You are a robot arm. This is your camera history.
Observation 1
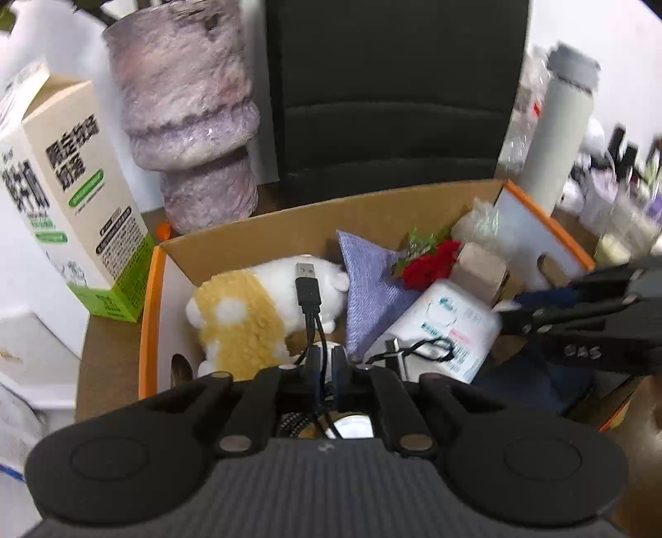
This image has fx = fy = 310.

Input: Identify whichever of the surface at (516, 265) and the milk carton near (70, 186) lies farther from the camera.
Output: The surface at (516, 265), it's more distant.
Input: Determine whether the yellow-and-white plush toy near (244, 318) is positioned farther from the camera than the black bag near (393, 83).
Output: no
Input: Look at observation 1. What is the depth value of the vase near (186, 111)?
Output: It's 197 mm away.
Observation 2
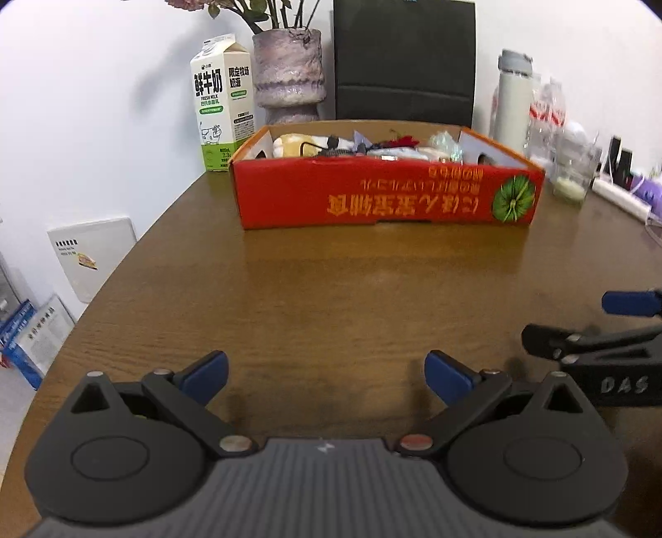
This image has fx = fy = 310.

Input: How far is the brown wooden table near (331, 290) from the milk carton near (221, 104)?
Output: The distance is about 365 mm.
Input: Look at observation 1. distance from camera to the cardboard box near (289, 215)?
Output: Looks like 227 mm.
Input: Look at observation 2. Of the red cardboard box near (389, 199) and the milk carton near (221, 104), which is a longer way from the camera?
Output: The milk carton is further away.
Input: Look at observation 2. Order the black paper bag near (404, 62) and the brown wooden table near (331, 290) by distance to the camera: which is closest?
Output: That's the brown wooden table.
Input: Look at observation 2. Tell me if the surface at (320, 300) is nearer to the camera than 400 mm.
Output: yes
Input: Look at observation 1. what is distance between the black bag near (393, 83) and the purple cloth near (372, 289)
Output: Straight line: 190 mm.
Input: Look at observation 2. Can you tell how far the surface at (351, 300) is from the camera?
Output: 213 mm from the camera.
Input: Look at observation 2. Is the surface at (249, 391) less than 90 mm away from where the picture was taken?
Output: no
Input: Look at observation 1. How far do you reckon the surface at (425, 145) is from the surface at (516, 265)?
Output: My estimate is 156 mm.
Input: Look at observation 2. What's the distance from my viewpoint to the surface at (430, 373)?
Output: Around 133 mm.
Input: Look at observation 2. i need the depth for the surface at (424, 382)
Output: I'd estimate 157 mm.
